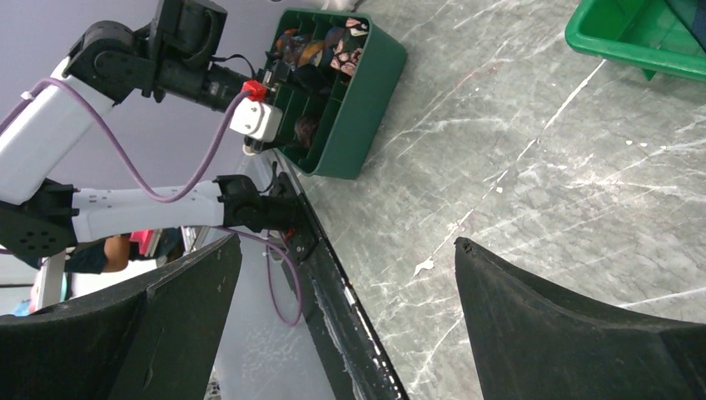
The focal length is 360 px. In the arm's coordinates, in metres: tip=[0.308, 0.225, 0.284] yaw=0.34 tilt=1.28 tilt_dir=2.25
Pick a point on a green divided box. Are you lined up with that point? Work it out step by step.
Green divided box: pixel (626, 31)
Spot straight below the gripper: (578, 271)
Gap right in the image ≈ 0.073 m
Gap up in the image ≈ 0.206 m
Image right, in the arm's axes = (cos(yaw), sin(yaw)) = (cos(0.34), sin(0.34)) = (0.943, 0.333)
Image up, in the arm's axes = (-sin(yaw), cos(yaw)) = (-0.333, 0.943)
Move = gap right × image right + gap up × image up = 0.073 × (0.943, 0.333) + 0.206 × (-0.333, 0.943) = (0.000, 0.219) m
Goal = tip + move = (0.308, 0.225) + (0.000, 0.219) = (0.308, 0.444) m
Distance to move = √(0.000² + 0.219²) = 0.219 m
Lined up (within 0.02 m)? 0.219 ≥ 0.02, so no
